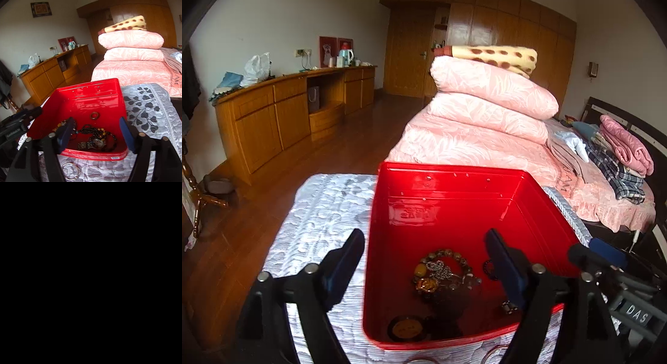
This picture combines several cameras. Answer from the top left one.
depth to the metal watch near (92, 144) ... 6.7 in
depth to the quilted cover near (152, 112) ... 7.7 in
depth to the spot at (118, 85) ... 9.7 in
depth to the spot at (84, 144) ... 6.9 in
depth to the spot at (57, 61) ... 66.8 in
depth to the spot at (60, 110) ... 12.8 in
